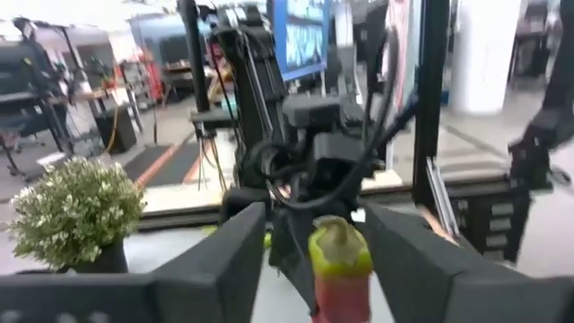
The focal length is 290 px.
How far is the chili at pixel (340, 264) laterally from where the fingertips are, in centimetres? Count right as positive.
+1.7
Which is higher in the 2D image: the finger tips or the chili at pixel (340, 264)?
the finger tips
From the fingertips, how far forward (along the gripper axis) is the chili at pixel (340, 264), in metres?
0.034
